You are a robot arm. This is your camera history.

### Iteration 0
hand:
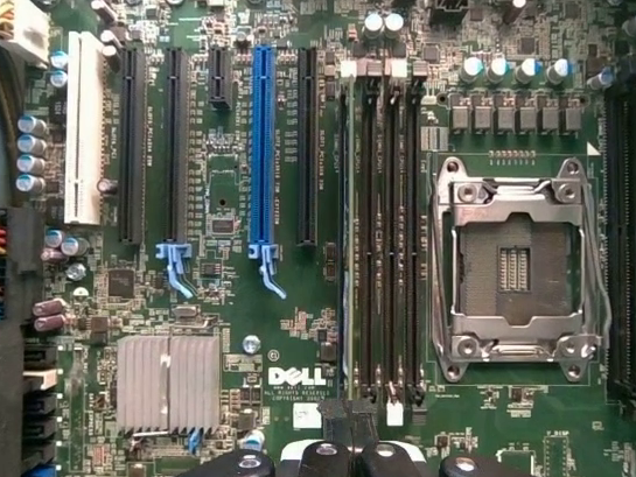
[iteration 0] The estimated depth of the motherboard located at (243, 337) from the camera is 8.4 inches.

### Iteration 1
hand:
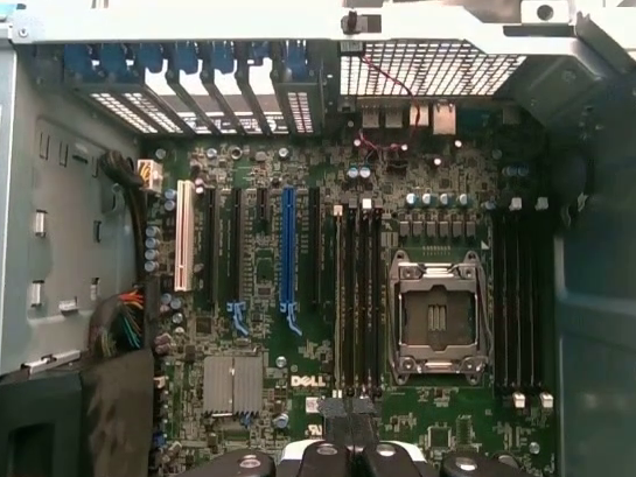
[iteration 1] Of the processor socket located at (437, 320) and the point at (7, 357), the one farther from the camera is the processor socket located at (437, 320).
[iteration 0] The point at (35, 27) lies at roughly 8.2 inches from the camera.

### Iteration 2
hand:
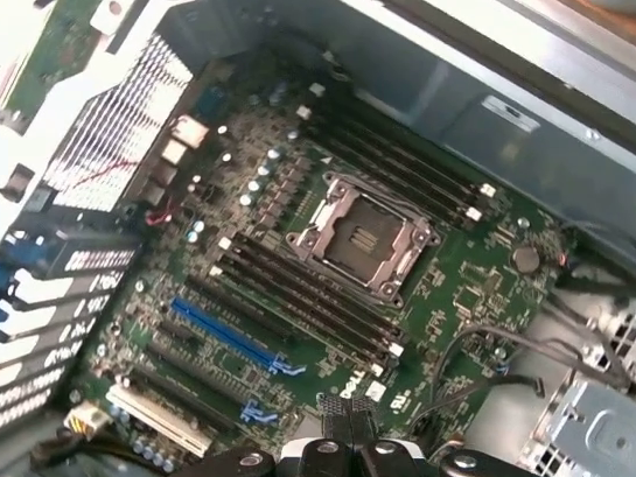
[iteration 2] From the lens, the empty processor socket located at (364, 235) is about 13.9 inches away.
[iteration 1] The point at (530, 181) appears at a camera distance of 14.2 inches.
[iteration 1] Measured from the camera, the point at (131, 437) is 11.9 inches away.
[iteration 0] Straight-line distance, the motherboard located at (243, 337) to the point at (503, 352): 4.7 inches.
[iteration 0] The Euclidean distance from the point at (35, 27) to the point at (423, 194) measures 7.6 inches.
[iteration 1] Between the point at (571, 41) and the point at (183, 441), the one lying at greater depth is the point at (183, 441).
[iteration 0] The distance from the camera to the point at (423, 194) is 8.4 inches.
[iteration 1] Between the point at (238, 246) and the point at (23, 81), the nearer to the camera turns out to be the point at (23, 81).
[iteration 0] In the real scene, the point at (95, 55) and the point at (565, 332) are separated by 9.8 inches, point to point.
